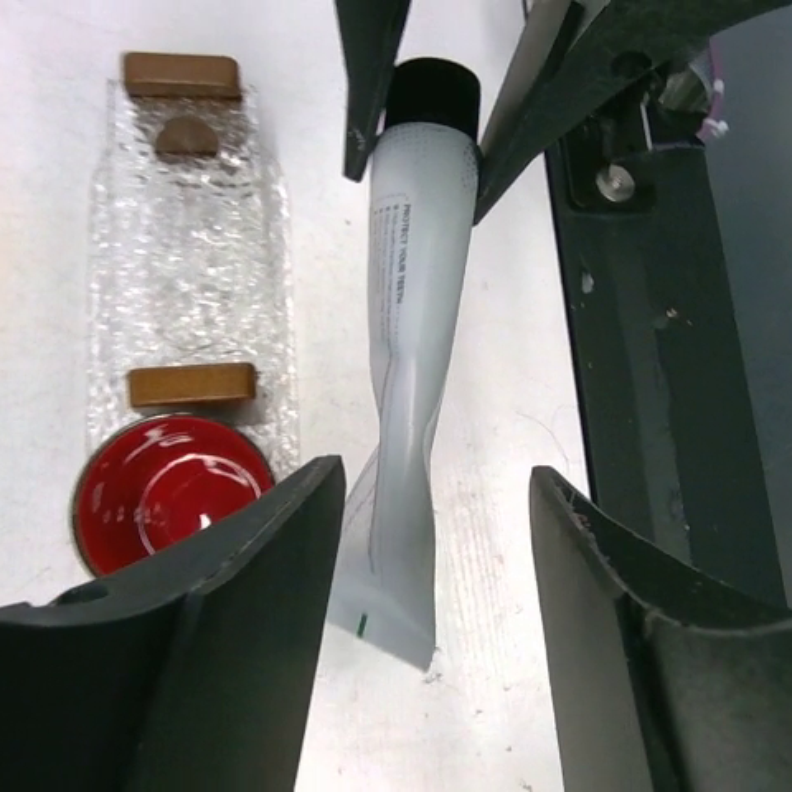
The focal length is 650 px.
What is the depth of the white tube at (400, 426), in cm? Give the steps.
Physical span ≈ 15.7 cm
Edge pixels: (380, 647), (434, 60)
Apparent span = √((434 - 380)² + (647 - 60)²) = 589 px
Distance from the camera = focal length × physical span / apparent span = 650 × 15.7 / 589 = 17.3 cm
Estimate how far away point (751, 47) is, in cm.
55.1
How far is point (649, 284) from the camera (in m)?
0.477
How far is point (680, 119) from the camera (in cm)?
50.6
